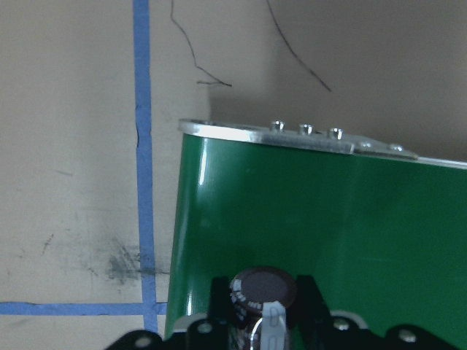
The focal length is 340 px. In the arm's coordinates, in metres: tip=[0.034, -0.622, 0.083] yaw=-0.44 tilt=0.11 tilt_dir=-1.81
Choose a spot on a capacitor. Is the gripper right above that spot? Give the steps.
Capacitor: pixel (263, 291)
Spot straight below the gripper: (261, 297)
Offset right in the image ≈ -0.002 m
Offset up in the image ≈ 0.016 m
Image right, in the arm's axes = (cos(yaw), sin(yaw)) = (cos(-0.44), sin(-0.44)) = (0.905, -0.426)
Image up, in the arm's axes = (-sin(yaw), cos(yaw)) = (0.426, 0.905)
Move = offset right · image right + offset up · image up = -0.002 · (0.905, -0.426) + 0.016 · (0.426, 0.905) = (0.005, 0.015) m
New position = tip + move = (0.034, -0.622) + (0.005, 0.015) = (0.039, -0.607) m
Distance to move = √(0.005² + 0.015²) = 0.016 m
Lined up (within 0.02 m)? 0.016 < 0.02, so yes
